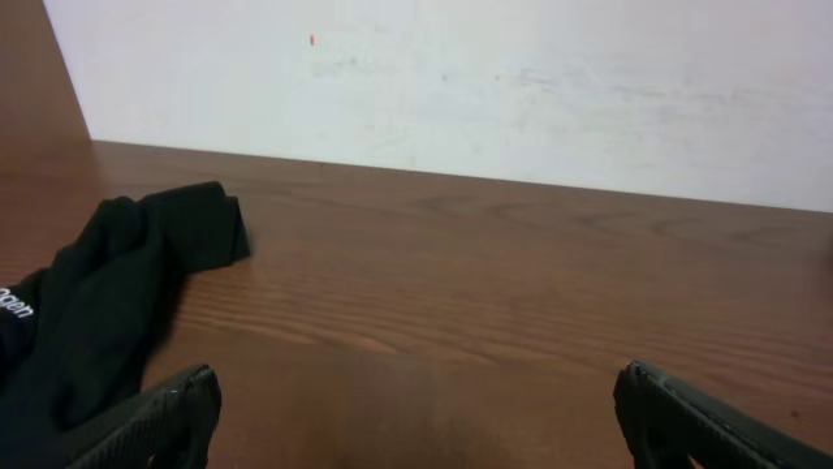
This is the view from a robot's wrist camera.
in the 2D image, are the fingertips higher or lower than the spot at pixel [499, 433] higher
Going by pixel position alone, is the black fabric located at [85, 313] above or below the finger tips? above
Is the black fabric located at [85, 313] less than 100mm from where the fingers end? nope
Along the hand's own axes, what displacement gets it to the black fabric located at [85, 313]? left 214mm / down 90mm / forward 146mm
